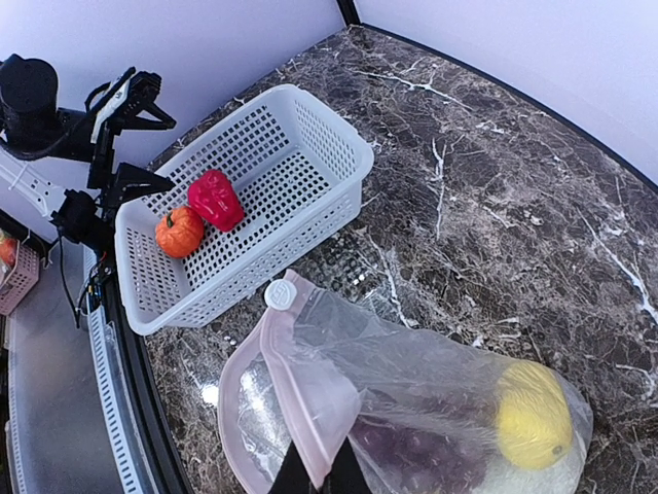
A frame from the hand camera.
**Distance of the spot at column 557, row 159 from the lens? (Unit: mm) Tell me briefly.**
Around 392 mm.

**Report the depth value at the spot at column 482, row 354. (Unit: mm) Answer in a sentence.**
That's 308 mm.

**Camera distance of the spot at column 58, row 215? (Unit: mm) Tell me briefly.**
Depth: 500 mm.

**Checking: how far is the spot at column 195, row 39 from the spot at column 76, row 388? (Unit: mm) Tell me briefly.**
roughly 743 mm

